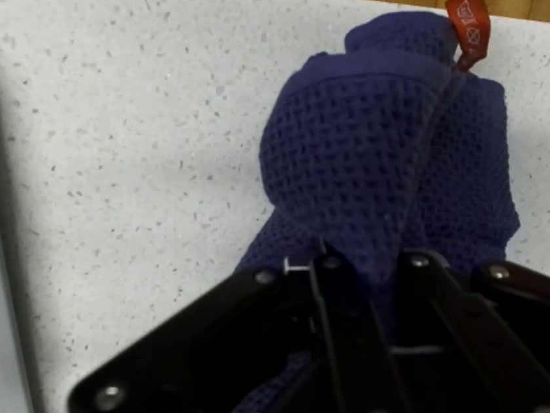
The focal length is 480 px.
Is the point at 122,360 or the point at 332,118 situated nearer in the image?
the point at 122,360

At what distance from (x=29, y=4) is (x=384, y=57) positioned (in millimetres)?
141

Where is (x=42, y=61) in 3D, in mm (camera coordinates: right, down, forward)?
(-96, -60, 194)

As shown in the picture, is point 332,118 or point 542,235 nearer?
point 332,118

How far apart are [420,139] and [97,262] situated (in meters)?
0.16

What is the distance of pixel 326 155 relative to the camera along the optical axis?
14.0 centimetres

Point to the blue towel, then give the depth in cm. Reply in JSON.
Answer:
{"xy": [348, 143], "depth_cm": 13.8}

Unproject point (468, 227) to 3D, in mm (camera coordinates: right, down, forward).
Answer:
(64, 7, 161)

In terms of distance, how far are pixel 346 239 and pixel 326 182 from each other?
1.8 cm

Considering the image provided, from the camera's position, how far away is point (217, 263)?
23.9 cm

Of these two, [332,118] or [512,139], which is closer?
[332,118]

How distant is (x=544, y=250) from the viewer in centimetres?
26.9

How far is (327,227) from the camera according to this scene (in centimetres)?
13.6

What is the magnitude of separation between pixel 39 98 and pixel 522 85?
0.22 metres

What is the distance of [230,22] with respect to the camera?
201 mm

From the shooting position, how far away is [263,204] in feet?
0.76

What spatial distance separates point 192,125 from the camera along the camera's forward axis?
214 mm

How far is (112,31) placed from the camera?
0.20m
